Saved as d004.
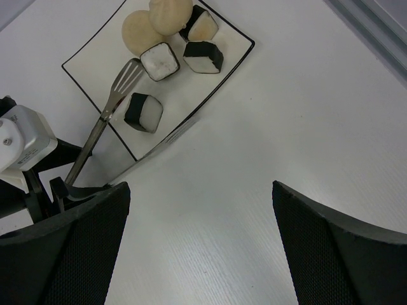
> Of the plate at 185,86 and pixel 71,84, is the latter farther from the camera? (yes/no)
Yes
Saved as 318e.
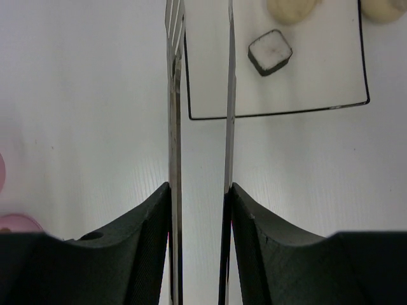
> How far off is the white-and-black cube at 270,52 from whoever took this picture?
Roughly 29.2 centimetres
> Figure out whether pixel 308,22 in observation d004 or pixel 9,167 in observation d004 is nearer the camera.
Pixel 9,167 in observation d004
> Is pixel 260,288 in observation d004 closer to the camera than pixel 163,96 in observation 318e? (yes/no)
Yes
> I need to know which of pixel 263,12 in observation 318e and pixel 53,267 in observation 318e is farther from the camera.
Pixel 263,12 in observation 318e
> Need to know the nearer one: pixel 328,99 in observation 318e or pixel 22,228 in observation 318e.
Pixel 328,99 in observation 318e
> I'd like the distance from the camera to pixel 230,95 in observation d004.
Roughly 32.8 centimetres
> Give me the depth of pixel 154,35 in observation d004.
Roughly 33.0 centimetres
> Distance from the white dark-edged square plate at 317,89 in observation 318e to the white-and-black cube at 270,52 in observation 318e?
Roughly 7.6 centimetres
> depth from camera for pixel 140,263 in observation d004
Roughly 32.9 centimetres
